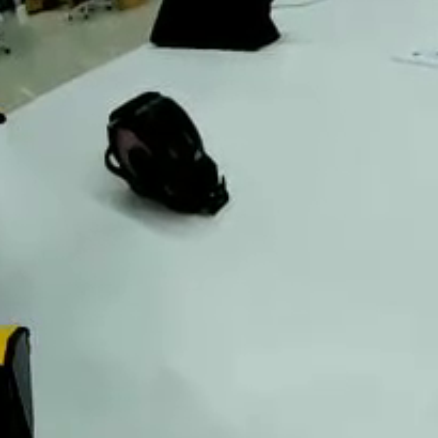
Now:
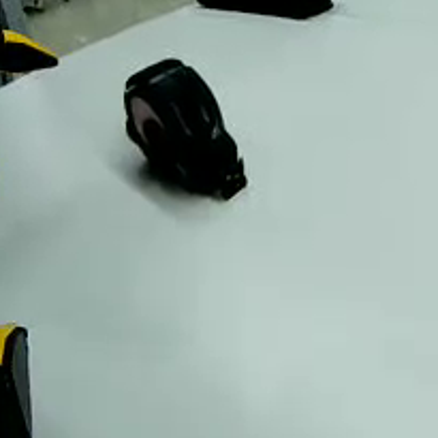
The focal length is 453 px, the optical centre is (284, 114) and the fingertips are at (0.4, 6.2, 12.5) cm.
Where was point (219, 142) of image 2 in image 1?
[201, 163]
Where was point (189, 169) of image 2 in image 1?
[176, 190]
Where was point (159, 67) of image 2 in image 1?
[140, 99]
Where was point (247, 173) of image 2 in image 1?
[229, 190]
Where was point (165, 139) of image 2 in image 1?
[152, 165]
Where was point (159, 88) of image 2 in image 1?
[143, 118]
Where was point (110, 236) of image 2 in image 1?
[101, 263]
